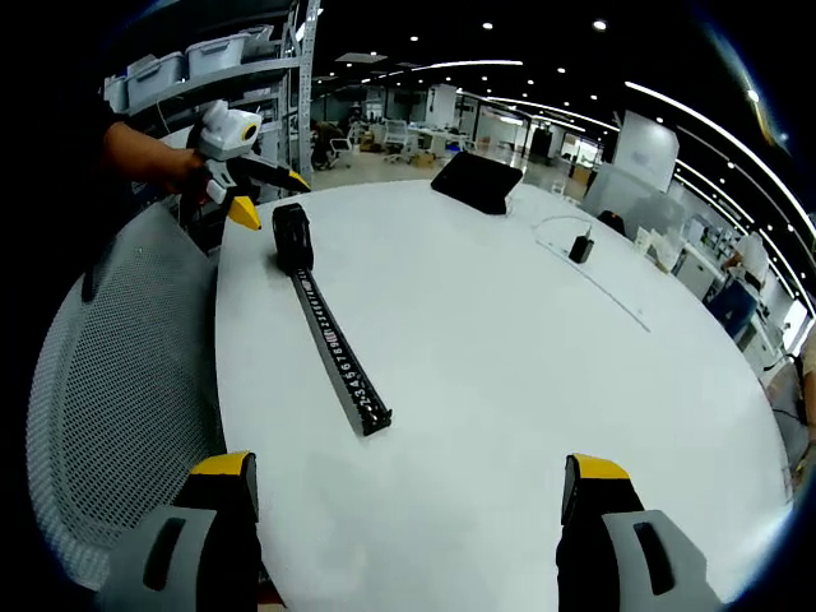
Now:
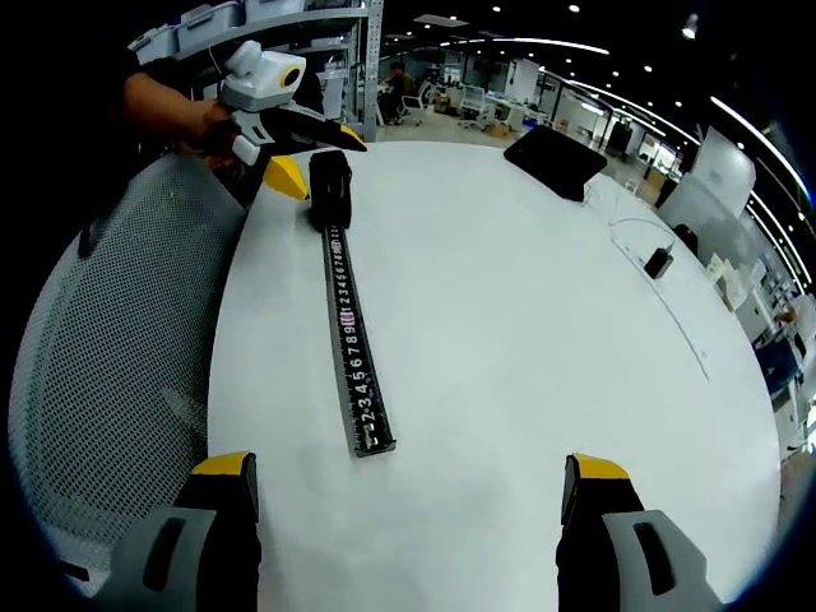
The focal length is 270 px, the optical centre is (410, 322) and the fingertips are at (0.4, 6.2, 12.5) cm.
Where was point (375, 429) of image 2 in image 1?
[373, 409]
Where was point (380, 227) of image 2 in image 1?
[339, 265]
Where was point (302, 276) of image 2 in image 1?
[282, 313]
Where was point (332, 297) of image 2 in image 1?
[313, 322]
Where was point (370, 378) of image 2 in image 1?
[360, 375]
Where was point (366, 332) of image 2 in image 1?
[349, 345]
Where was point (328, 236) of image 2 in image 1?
[298, 278]
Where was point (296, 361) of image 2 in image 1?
[295, 376]
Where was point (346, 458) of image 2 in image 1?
[354, 440]
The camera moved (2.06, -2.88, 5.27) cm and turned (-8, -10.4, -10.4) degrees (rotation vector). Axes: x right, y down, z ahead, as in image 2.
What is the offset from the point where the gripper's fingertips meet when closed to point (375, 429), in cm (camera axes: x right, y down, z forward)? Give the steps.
In image 1: (373, 409)
Lens distortion: small
With the camera's turn undone = (373, 409) rotated by (8, 10.4, 10.4) degrees = (411, 365)
Shift in y = 365 - 429 = -64 px
Pixels from centre = 365 - 322 = 43 px
Depth = (focal length × move down - pixels from centre × move ahead) / shift = (270 × (-2.88) - 43 × 5.27) / (-64) = (-777.6 - 226.61) / (-64) = -1004.21 / (-64) = 15.7 cm
Right of the camera ≈ -2.1 cm
Down from the camera ≈ 6.6 cm
From the fingertips = (right, down, depth) - fingertips = (-2.1, 6.6, 15.7) - (0.4, 6.2, 12.5) = (-2.5, 0.4, 3.2) cm
Between the fingers? no
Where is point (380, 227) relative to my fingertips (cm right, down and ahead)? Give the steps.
In image 1: (339, 265)
Lens distortion: too large to triangulate
Estimated depth ≈ 29.8 cm
Right of the camera ≈ -3.5 cm
Down from the camera ≈ -10.9 cm
From the fingertips = (right, down, depth) - fingertips = (-3.5, -10.9, 29.8) - (0.4, 6.2, 12.5) = (-3.9, -17.1, 17.3) cm
Between the fingers? no
